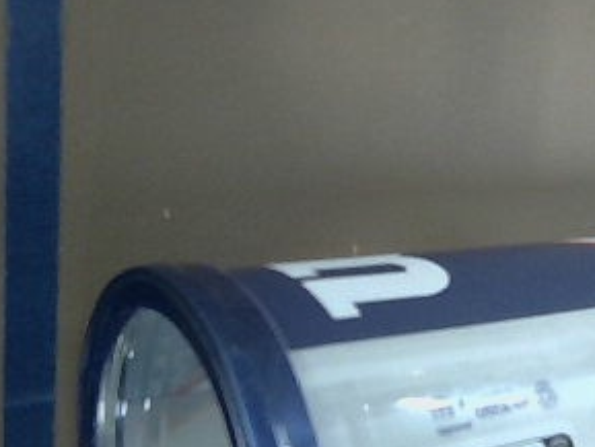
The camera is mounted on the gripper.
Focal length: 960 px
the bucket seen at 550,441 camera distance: 15.0 cm.
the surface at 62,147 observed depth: 17.7 cm.
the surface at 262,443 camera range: 12.6 cm.
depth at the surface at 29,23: 17.0 cm.
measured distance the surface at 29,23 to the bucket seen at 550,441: 11.2 cm.
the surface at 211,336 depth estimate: 13.6 cm.
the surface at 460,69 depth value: 22.0 cm.
